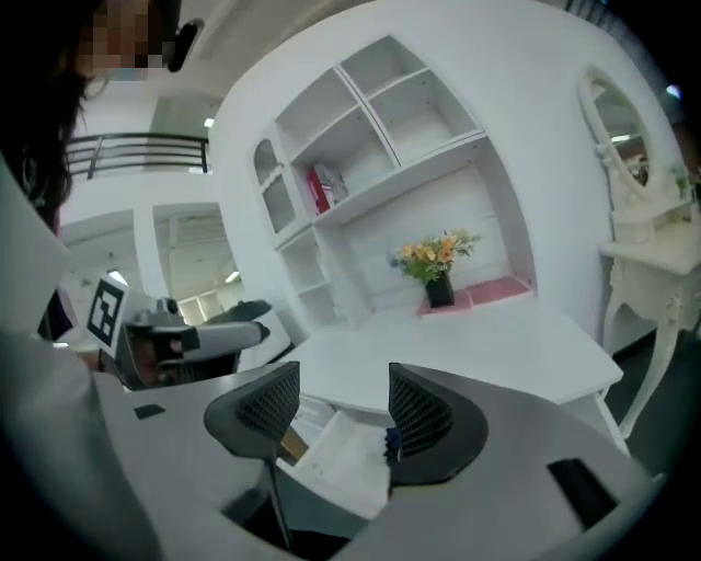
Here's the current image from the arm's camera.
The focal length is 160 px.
Where along the depth axis is the surface at (370, 397), counting from the camera?
Roughly 32.8cm.
From where the camera is, is the surface at (472, 323) the more distant one compared to the surface at (349, 213)?
No
What's the straight distance from the surface at (370, 397) over to the surface at (349, 213)?
They're about 69.5cm apart.
How far into the scene is the surface at (233, 225), counting from the camera?
I'd estimate 141.7cm.
Estimate the true distance between the surface at (486, 185) and the surface at (268, 318).
Roughly 135.9cm in a straight line.
Hey, which is nearer the camera, the surface at (268, 318) or the surface at (310, 371)?
the surface at (310, 371)
